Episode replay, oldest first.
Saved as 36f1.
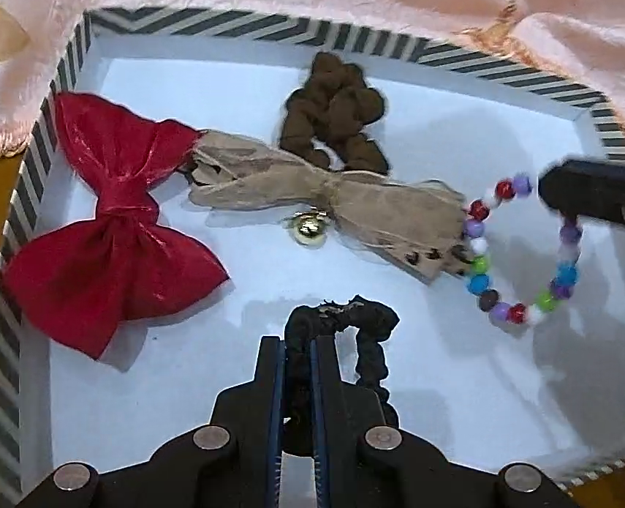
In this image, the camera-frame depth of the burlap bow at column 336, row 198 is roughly 185mm.
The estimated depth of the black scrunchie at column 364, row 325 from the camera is 153mm.
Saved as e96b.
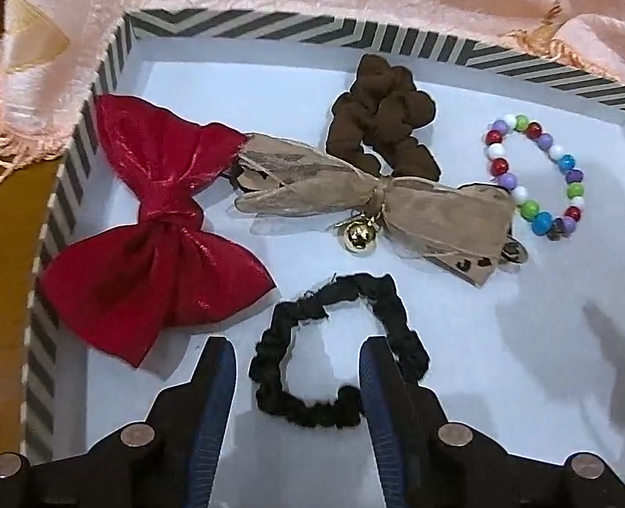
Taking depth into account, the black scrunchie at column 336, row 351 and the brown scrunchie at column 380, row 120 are 104mm apart.
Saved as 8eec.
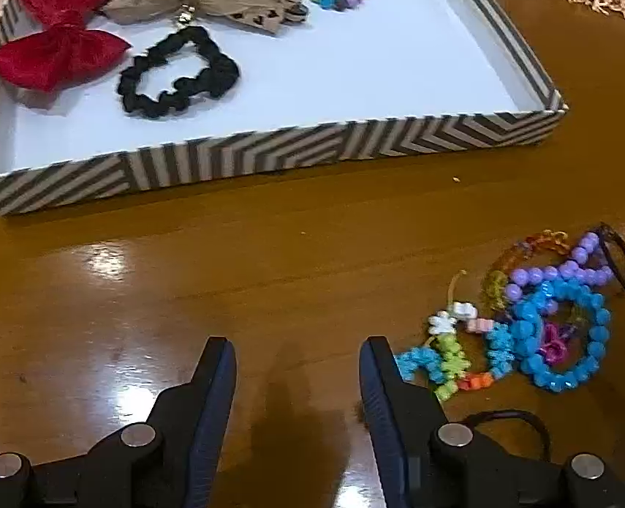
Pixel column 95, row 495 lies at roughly 60mm from the camera.
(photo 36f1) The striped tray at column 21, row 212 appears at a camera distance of 143mm.
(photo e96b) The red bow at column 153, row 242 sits 158mm from the camera.
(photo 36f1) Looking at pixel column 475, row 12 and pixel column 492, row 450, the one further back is pixel column 475, row 12.
